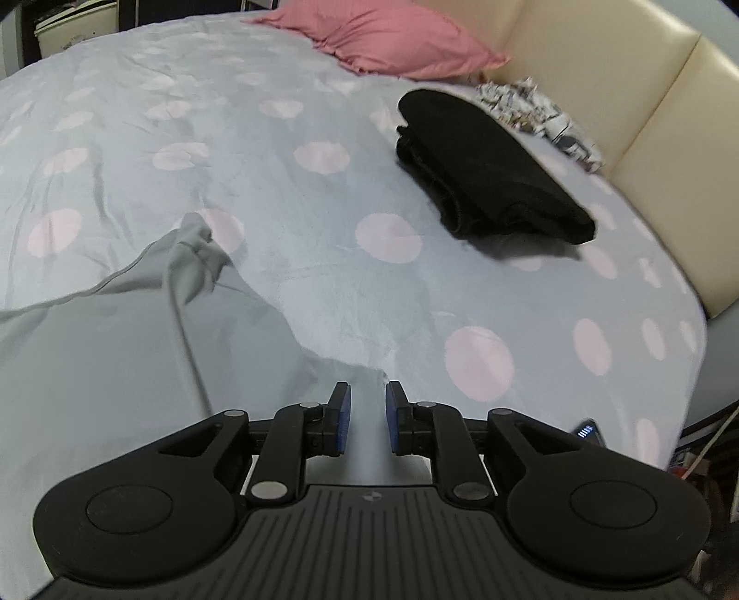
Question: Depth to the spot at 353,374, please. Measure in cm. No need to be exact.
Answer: Roughly 24 centimeters.

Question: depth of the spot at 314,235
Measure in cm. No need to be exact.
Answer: Depth: 31 centimeters.

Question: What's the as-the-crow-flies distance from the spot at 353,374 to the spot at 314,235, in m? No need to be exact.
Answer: Approximately 0.14 meters.

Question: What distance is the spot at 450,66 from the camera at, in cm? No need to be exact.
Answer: Looks like 67 centimeters.

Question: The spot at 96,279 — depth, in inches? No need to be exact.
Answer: 9 inches from the camera.

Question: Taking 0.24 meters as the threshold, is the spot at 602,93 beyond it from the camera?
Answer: Yes.

